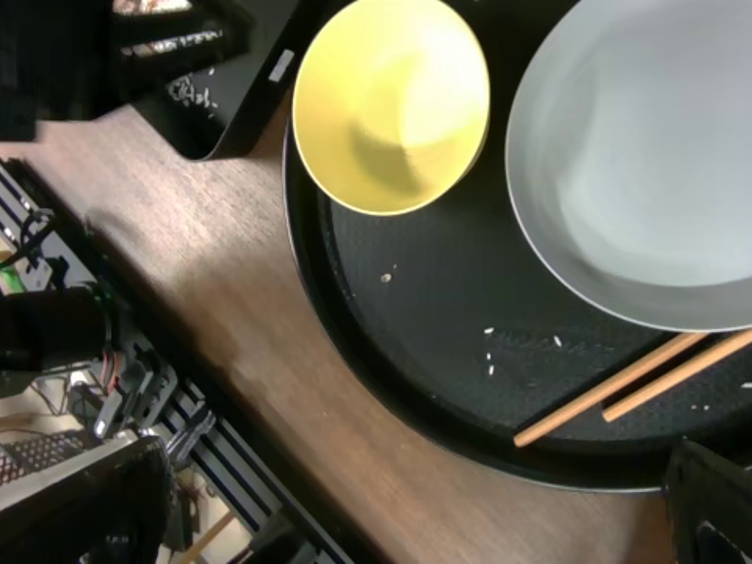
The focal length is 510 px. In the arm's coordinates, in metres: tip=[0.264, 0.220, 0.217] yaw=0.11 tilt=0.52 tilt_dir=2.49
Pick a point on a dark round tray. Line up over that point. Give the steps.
Dark round tray: at (444, 328)
Where the gripper would land: (555, 313)
Offset right in the image ≈ -0.070 m
Offset up in the image ≈ -0.013 m
Image right, in the arm's axes = (cos(yaw), sin(yaw)) = (cos(0.11), sin(0.11)) = (0.994, 0.110)
Image up, in the arm's axes = (-sin(yaw), cos(yaw)) = (-0.110, 0.994)
Move = offset right · image right + offset up · image up = -0.070 · (0.994, 0.110) + (-0.013) · (-0.110, 0.994) = (-0.068, -0.021) m
Goal = tip + move = (0.264, 0.220) + (-0.068, -0.021) = (0.196, 0.199) m
Distance to move = √((-0.068)² + (-0.021)²) = 0.071 m
Lined up before moving (within 0.02 m)? 0.071 ≥ 0.02, so no
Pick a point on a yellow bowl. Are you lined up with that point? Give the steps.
Yellow bowl: at (392, 80)
Where the gripper would land: (555, 313)
Offset right in the image ≈ -0.105 m
Offset up in the image ≈ 0.144 m
Image right, in the arm's axes = (cos(yaw), sin(yaw)) = (cos(0.11), sin(0.11)) = (0.994, 0.110)
Image up, in the arm's axes = (-sin(yaw), cos(yaw)) = (-0.110, 0.994)
Move = offset right · image right + offset up · image up = -0.105 · (0.994, 0.110) + 0.144 · (-0.110, 0.994) = (-0.120, 0.132) m
Goal = tip + move = (0.264, 0.220) + (-0.120, 0.132) = (0.144, 0.352) m
Distance to move = √((-0.120)² + 0.132²) = 0.178 m
Lined up (within 0.02 m)? 0.178 ≥ 0.02, so no
